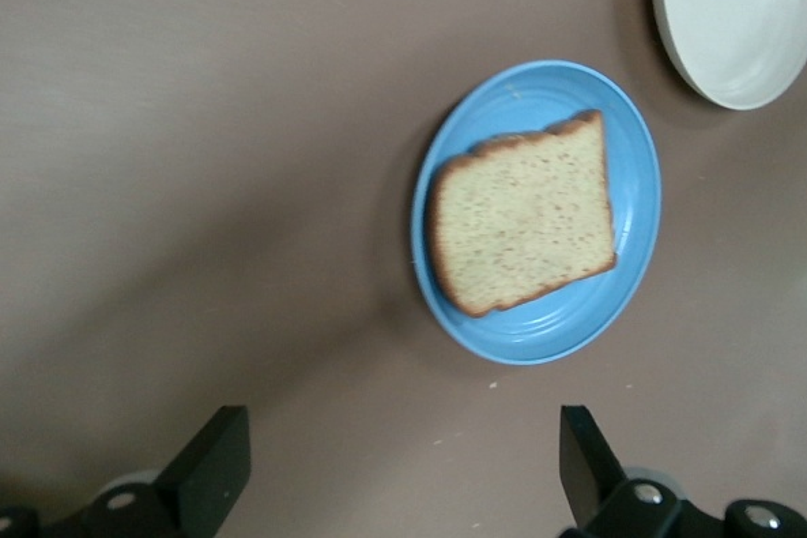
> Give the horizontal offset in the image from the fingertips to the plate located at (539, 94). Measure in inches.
3 in right
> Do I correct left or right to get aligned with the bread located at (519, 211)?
Right
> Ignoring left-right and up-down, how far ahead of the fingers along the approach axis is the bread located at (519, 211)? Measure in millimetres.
173 mm
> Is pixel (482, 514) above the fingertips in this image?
No
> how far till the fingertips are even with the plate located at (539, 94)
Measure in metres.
0.19 m
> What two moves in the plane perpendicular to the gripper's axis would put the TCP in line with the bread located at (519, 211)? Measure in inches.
2 in right, 2 in up
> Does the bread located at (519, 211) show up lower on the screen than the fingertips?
No
